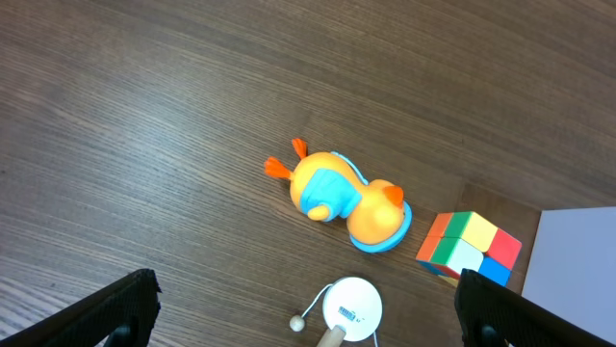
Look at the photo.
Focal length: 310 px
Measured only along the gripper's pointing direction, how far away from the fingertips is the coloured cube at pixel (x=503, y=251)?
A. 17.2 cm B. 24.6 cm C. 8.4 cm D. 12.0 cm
D.
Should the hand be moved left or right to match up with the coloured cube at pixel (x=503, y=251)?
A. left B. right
B.
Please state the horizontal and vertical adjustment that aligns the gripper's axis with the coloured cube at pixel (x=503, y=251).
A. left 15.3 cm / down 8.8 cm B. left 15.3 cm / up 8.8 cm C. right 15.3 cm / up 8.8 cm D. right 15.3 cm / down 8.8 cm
D.
